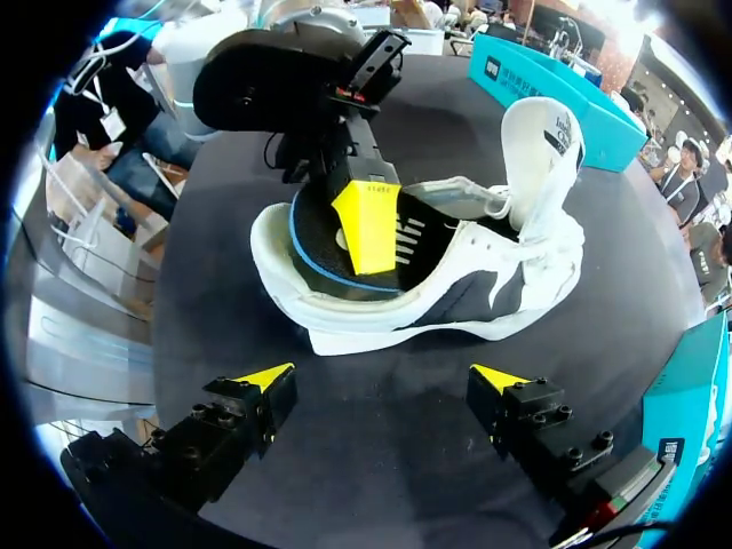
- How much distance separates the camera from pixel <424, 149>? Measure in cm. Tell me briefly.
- Roughly 29.6 cm from the viewpoint.
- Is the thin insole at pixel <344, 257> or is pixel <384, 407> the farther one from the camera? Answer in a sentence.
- Pixel <384, 407> is further.
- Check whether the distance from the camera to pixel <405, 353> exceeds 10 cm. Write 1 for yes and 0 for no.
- 1
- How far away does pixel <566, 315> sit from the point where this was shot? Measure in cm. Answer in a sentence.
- The depth is 20.8 cm.
